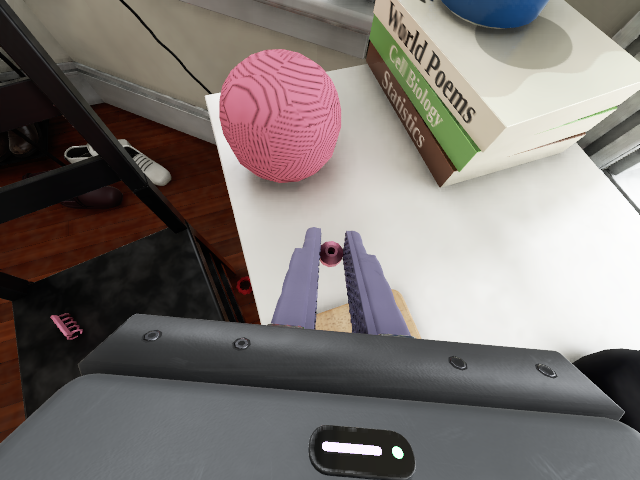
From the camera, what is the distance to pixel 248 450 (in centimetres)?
4.5

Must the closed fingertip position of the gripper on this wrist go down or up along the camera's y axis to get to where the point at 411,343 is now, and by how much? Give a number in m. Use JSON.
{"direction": "down", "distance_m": 0.028}

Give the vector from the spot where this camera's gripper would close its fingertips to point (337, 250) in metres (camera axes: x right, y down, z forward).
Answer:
(0.004, 0.006, -0.009)

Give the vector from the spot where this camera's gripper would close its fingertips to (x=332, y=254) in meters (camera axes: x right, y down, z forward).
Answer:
(0.000, 0.009, -0.010)

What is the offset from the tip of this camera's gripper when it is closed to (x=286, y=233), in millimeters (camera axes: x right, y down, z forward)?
(-47, -10, 81)

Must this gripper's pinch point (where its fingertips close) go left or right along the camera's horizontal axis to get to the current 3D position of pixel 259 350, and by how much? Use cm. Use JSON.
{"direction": "left", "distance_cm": 2.6}

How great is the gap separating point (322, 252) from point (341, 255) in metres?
0.01

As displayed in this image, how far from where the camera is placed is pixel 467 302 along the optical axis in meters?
0.27

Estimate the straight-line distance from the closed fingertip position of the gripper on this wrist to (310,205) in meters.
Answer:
0.11

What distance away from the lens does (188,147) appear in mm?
1324

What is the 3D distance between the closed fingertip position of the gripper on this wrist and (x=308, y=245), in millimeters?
45

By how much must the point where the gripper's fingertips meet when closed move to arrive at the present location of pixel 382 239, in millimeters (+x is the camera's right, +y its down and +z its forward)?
(61, -3, 83)

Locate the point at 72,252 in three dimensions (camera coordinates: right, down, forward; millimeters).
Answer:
(-1055, 53, 1099)

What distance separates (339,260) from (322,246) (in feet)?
0.06

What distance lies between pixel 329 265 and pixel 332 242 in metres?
0.02

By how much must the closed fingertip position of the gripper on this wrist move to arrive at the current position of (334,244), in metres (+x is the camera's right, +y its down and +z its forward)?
(0.002, 0.001, -0.006)

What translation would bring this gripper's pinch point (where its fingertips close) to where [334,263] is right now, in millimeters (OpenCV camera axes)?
(2, 16, -8)

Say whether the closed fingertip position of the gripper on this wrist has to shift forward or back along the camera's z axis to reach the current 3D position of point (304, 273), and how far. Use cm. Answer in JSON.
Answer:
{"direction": "back", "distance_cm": 7.8}

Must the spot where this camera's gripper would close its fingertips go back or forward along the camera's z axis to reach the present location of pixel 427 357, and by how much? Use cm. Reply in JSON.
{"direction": "back", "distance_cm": 13.7}

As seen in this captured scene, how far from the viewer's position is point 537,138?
281mm
